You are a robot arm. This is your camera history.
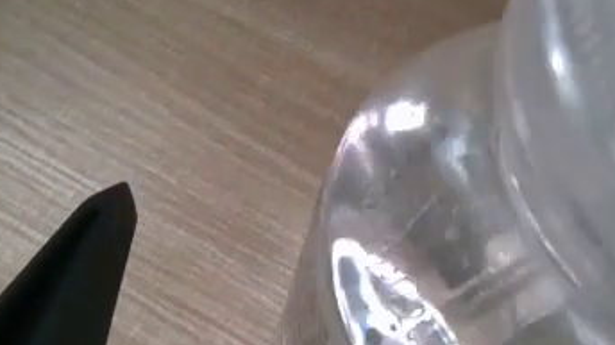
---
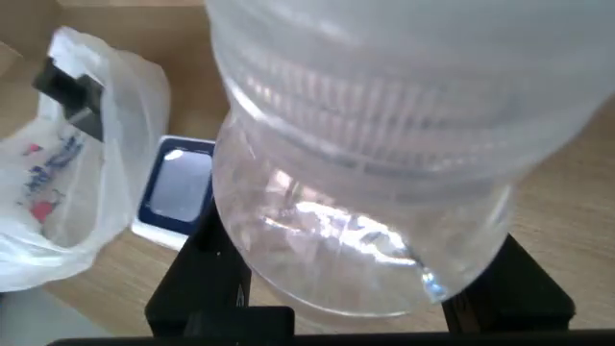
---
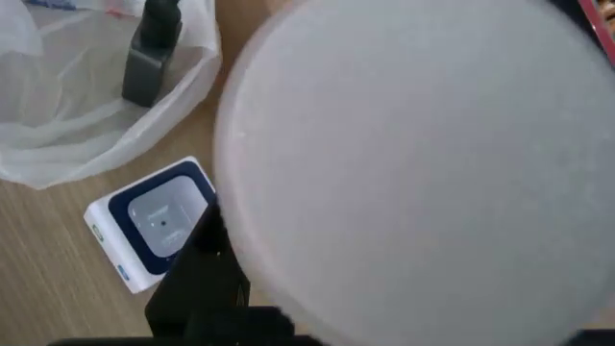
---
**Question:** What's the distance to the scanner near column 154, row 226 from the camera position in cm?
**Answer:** 28.5

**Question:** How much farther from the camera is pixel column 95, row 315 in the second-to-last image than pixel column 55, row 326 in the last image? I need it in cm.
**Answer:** 6.6

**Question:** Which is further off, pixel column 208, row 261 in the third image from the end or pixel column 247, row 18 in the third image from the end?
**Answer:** pixel column 247, row 18 in the third image from the end

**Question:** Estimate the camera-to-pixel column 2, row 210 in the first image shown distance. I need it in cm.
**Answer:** 21.4

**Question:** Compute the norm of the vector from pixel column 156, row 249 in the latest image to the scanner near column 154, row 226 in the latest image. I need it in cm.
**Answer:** 2.1

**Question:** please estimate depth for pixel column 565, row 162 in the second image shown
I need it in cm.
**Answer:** 27.3

